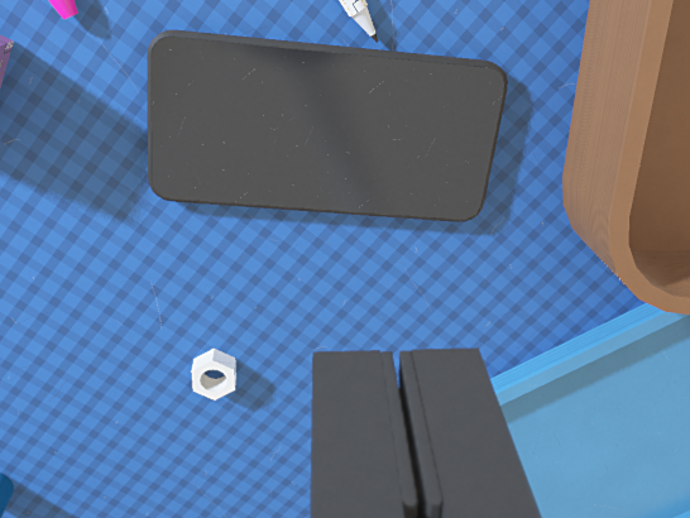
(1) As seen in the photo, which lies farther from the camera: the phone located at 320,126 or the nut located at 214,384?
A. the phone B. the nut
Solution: B. the nut
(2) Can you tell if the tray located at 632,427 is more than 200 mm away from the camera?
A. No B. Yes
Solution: B. Yes
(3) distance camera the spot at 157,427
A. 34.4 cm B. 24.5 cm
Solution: A. 34.4 cm
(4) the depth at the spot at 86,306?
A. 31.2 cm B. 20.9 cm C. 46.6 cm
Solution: A. 31.2 cm
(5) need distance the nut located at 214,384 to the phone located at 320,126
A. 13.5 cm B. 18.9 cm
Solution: A. 13.5 cm
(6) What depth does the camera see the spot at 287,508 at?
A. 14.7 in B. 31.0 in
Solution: A. 14.7 in
